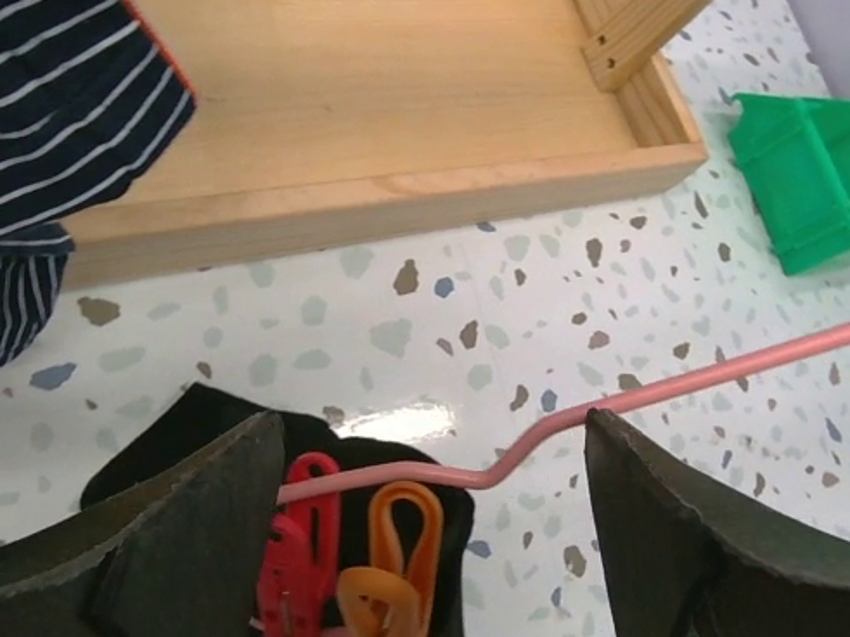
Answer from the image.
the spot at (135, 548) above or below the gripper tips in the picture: below
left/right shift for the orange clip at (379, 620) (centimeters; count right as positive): -1.3
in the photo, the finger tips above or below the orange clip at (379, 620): above
